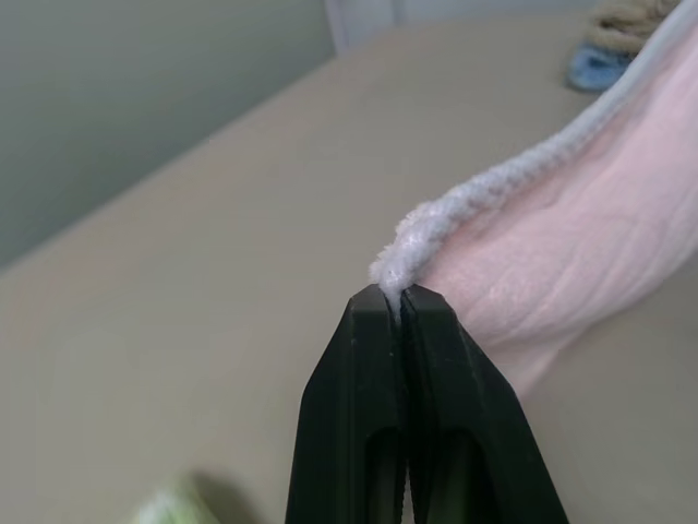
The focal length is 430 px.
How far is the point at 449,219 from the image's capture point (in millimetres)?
103

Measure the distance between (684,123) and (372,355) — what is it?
184 millimetres

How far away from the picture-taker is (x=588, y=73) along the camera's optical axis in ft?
1.478

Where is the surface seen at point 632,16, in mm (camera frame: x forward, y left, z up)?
(414, -277, 243)

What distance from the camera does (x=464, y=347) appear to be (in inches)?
2.75

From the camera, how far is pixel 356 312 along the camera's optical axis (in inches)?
3.14

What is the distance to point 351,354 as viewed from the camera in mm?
69

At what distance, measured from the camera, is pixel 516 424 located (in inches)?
2.41

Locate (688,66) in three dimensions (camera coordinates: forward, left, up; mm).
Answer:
(179, -144, 84)

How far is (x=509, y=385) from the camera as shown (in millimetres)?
66

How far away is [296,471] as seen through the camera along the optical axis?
0.189 ft

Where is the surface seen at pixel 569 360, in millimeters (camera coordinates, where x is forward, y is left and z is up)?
(220, -114, -50)

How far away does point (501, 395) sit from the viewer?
64 mm
